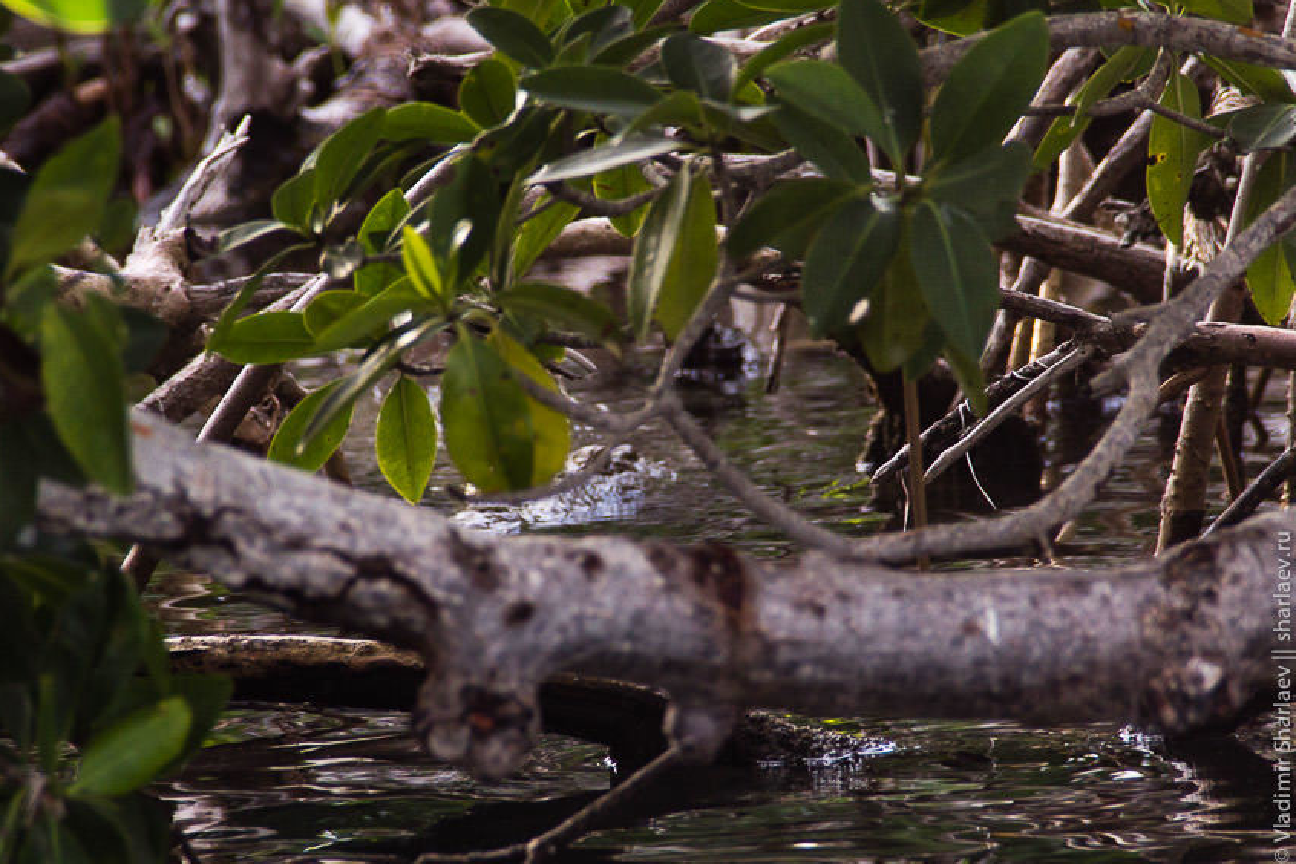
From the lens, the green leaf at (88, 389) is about one thousand eighty-four millimetres away.
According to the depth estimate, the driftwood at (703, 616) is one thousand one hundred seventy-five millimetres from the camera.
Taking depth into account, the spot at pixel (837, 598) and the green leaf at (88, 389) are four hundred twenty-seven millimetres apart.
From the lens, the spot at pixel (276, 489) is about one thousand one hundred sixty-five millimetres away.
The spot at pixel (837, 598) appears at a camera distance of one thousand one hundred eighty-six millimetres.
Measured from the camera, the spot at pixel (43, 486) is one thousand one hundred fifty-two millimetres away.
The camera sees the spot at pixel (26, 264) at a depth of one thousand ninety-two millimetres.
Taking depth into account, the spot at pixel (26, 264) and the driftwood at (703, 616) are four hundred twelve millimetres apart.
